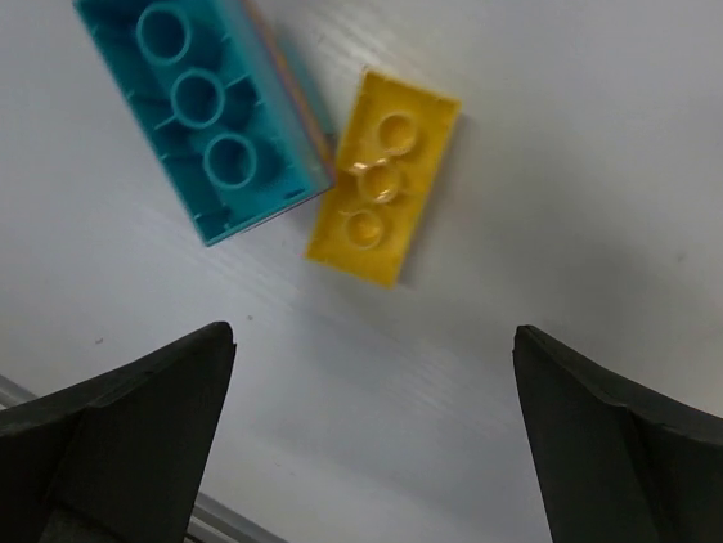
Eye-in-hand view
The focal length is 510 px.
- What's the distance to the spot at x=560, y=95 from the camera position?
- 16.1 centimeters
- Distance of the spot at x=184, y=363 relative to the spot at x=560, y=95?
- 13.9 centimeters
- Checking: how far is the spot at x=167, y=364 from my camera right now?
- 11.1 centimeters
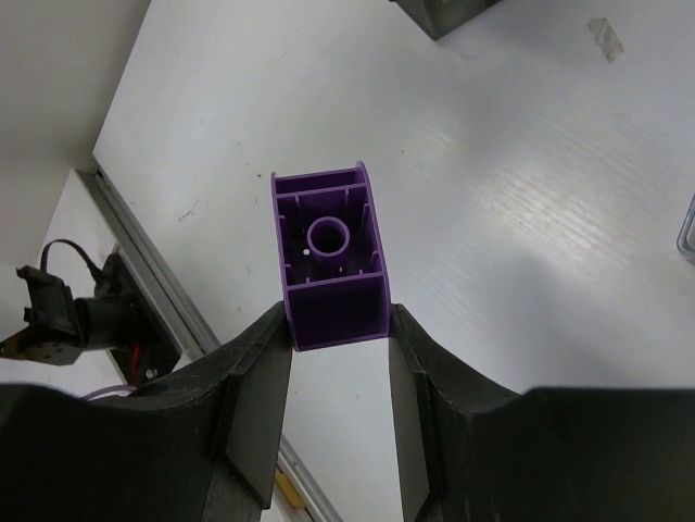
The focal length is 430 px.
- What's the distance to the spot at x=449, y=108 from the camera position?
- 30.9 centimeters
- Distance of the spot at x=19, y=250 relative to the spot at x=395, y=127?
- 67.4 centimeters
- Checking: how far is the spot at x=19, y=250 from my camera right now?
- 67.7 centimeters
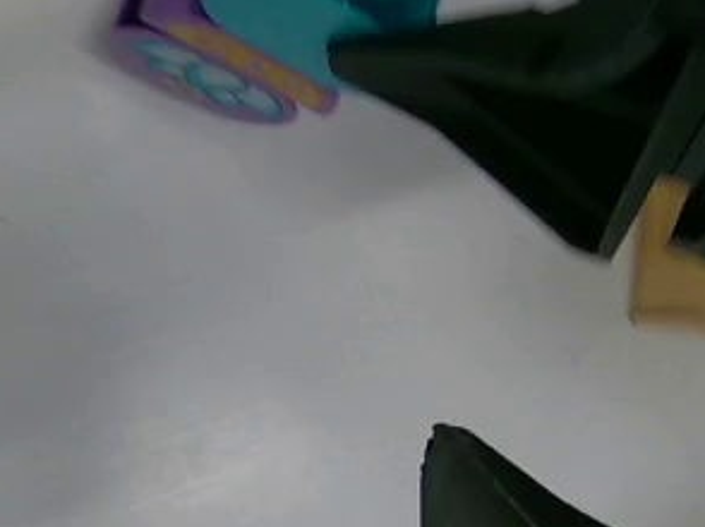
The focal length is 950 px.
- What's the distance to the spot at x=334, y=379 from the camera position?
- 35.9 centimeters
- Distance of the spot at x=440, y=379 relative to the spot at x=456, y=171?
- 8.3 centimeters
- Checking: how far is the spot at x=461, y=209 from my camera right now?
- 38.8 centimeters
